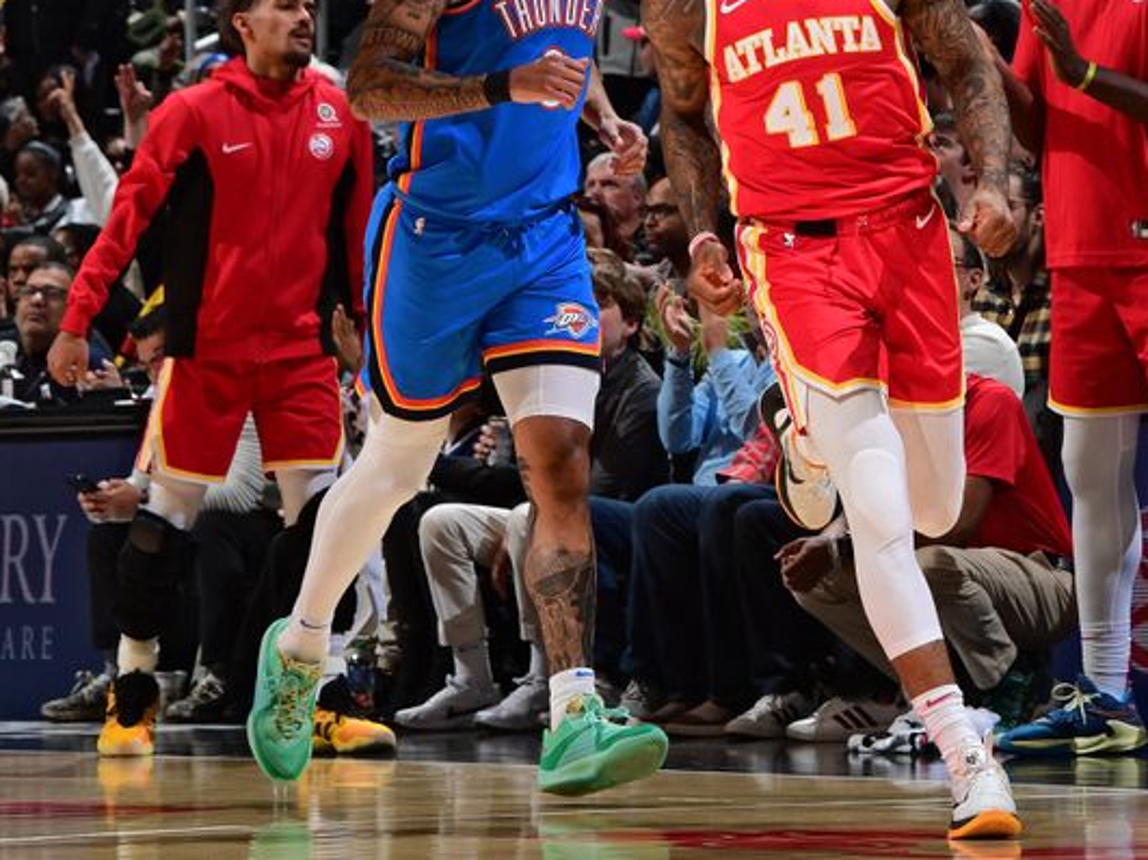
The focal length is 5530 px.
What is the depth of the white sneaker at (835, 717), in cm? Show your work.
Opposite edges: (791, 722), (892, 722)
Real size across the line of sight ~ 30.6 cm
Size in the image = 892 - 791 = 101 px
Distance from the camera = focal length * real size / size in the image = 5530 * 30.6 / 101 = 1675.4 cm
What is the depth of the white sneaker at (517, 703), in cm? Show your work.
Opposite edges: (481, 729), (545, 679)
Real size across the line of sight ~ 26.6 cm
Size in the image = sqrt((545 - 481)**2 + (729 - 679)**2) = 81 px
Distance from the camera = focal length * real size / size in the image = 5530 * 26.6 / 81 = 1816.0 cm
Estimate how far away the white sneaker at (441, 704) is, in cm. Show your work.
Opposite edges: (413, 731), (490, 681)
Real size across the line of sight ~ 31.3 cm
Size in the image = sqrt((490 - 413)**2 + (731 - 681)**2) = 92 px
Distance from the camera = focal length * real size / size in the image = 5530 * 31.3 / 92 = 1881.4 cm
